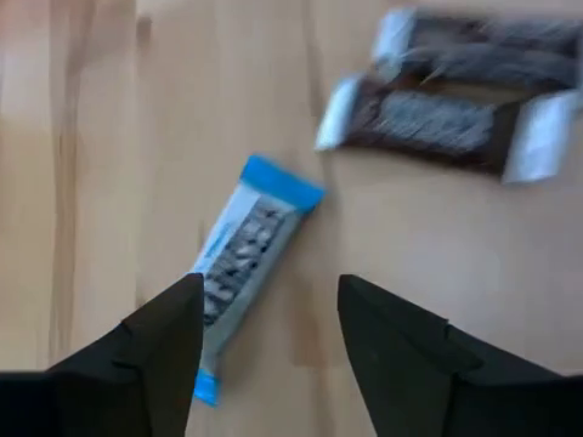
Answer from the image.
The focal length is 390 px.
Straight-line range from the fingertips to the dark brown candy bar seen at 493,131: 0.09m.
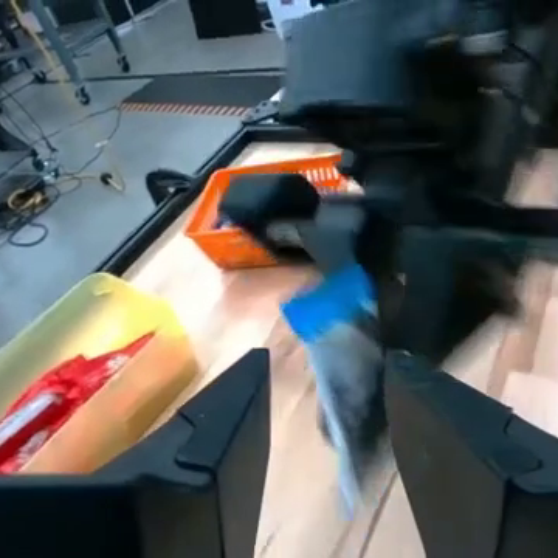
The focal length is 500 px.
Straight-line range from the fingertips to the yellow bin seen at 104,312: 0.40m.
